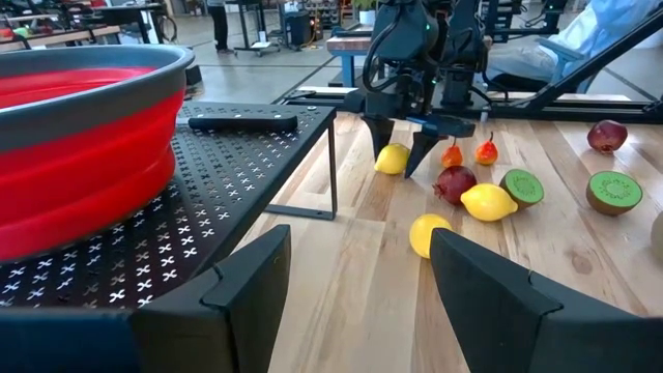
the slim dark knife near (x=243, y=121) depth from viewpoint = 30.5 cm
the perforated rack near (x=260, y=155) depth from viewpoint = 26.4 cm
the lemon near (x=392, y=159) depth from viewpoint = 48.6 cm
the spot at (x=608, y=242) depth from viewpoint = 35.2 cm
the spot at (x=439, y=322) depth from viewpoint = 28.0 cm
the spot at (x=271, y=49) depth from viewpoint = 541.3 cm
